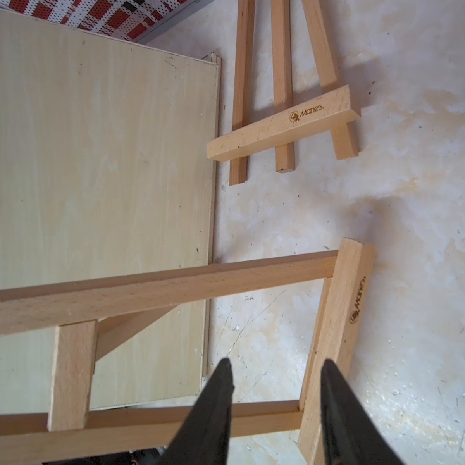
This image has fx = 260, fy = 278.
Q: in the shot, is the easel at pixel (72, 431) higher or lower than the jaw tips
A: lower
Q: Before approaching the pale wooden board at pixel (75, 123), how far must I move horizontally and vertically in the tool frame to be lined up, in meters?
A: left 0.241 meters, then up 0.054 meters
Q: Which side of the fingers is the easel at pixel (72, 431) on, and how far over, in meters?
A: left 0.115 meters
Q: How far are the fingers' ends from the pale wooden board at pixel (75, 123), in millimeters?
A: ~367 millimeters
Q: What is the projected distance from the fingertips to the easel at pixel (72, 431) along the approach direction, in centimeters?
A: ~2.2 centimeters
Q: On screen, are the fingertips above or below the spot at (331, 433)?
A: above
